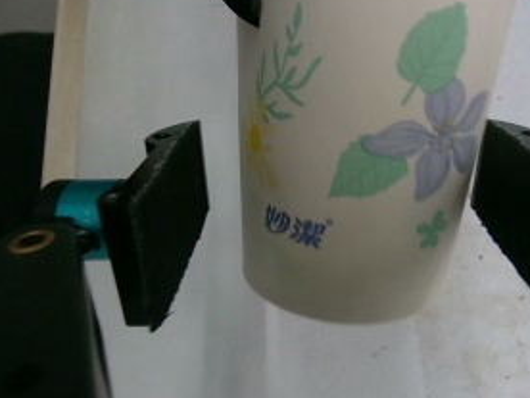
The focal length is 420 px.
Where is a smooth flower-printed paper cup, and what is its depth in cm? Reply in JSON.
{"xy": [371, 50], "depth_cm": 6.4}
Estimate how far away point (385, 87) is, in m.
0.066
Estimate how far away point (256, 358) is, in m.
0.167
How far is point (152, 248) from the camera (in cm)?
7.5
